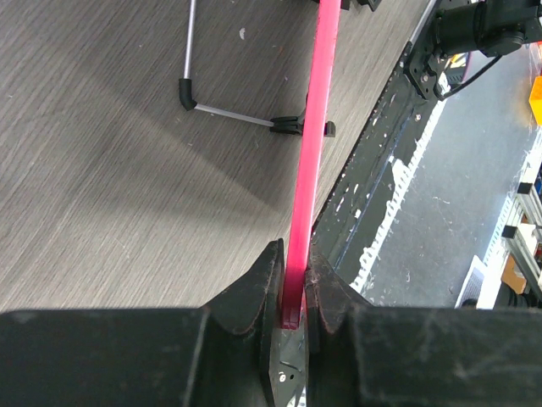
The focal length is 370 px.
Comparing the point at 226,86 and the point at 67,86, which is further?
the point at 226,86

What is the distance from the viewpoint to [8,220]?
0.258 meters

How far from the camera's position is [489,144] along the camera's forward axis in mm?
684

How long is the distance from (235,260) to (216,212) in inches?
2.14

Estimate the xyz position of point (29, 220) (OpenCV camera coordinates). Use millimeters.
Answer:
(-168, 12, 265)

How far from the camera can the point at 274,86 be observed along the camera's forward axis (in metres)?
0.372

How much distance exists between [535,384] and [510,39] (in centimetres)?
52.4

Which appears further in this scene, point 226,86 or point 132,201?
point 226,86

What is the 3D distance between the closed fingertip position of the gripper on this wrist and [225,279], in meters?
0.229

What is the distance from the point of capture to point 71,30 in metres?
0.266

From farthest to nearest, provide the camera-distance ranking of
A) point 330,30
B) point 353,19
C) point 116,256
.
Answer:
point 353,19
point 116,256
point 330,30

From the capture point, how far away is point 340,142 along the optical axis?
43.8cm

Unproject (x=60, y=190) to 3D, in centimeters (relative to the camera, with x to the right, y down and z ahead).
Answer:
(-15.1, -0.9, 27.4)

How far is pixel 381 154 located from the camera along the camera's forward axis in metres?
0.486

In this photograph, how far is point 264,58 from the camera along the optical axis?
0.362 m

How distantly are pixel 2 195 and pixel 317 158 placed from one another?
0.786ft

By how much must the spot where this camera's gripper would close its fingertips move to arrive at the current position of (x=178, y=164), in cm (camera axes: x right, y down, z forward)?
(-8.8, -5.3, 17.4)

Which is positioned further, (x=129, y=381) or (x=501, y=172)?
(x=501, y=172)

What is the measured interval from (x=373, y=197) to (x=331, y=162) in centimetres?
9.3

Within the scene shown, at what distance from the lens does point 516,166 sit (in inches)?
30.50

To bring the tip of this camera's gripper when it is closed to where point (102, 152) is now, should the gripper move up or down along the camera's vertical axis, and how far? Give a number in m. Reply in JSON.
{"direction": "up", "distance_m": 0.058}

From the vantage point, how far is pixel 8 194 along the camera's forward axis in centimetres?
25.6

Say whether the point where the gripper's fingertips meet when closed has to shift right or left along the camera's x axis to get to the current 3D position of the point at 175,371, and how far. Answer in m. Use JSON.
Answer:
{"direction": "left", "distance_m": 0.017}

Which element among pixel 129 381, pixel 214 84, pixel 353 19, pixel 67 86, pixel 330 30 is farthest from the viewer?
pixel 353 19

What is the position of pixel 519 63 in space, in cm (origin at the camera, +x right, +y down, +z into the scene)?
(51.6, -29.2, 72.0)

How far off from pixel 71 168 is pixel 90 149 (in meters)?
0.019

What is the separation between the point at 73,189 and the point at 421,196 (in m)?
0.471
